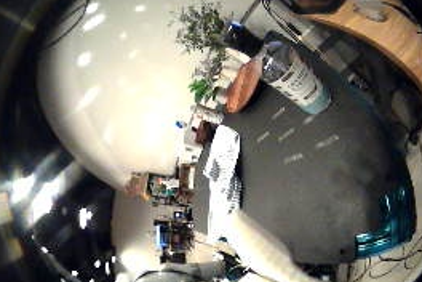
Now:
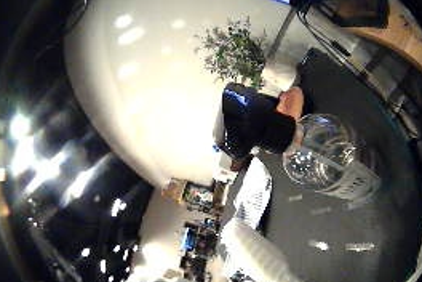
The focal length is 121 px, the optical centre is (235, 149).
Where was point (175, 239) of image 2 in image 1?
[148, 240]
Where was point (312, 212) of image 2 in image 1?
[279, 139]
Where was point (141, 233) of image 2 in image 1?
[114, 242]
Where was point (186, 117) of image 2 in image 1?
[145, 98]
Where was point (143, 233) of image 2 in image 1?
[115, 241]
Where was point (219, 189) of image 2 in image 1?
[184, 174]
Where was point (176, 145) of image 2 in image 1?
[135, 132]
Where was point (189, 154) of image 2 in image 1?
[149, 141]
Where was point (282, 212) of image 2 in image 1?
[253, 153]
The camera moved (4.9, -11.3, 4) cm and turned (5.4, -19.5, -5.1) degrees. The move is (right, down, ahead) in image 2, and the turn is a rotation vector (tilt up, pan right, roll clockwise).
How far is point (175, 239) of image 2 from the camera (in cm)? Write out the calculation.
In image 1: (148, 240)
Lens distortion: too large to triangulate
Depth by eye ~ 425.4 cm
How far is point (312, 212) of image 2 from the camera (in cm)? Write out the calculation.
In image 1: (279, 139)
Lens distortion: too large to triangulate
Depth by eye ~ 20.0 cm
